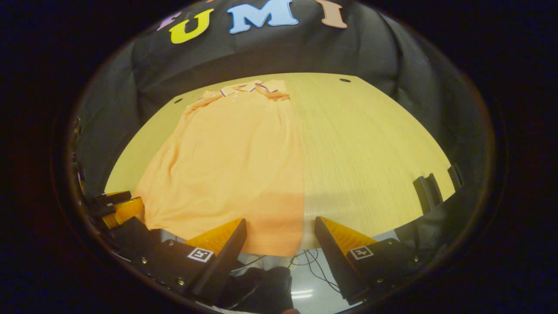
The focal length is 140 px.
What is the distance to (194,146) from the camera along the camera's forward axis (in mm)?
250

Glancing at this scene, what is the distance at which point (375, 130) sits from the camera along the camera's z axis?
0.24 m

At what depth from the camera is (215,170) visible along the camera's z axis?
0.679 feet

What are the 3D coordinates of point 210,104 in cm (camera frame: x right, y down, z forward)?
(-23.1, -21.4, 38.8)

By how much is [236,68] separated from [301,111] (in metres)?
0.56

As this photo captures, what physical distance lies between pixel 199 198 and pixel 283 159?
0.469 ft

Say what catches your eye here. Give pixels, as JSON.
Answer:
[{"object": "floor", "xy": [305, 279]}]

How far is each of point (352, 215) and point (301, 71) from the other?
2.468ft

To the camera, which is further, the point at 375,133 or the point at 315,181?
the point at 375,133

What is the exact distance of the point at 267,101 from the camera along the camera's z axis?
35.1 cm

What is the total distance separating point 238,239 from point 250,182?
0.10 m

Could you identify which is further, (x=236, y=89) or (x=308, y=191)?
(x=236, y=89)

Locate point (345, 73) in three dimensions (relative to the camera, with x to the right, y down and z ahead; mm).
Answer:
(369, -552, 565)

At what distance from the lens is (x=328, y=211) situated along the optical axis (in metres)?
0.15

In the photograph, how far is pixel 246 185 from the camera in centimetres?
18.7

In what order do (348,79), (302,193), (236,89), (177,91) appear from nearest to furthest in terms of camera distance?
(302,193), (236,89), (348,79), (177,91)

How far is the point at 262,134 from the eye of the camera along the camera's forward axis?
10.06 inches

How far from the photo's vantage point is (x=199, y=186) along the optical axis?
0.613ft
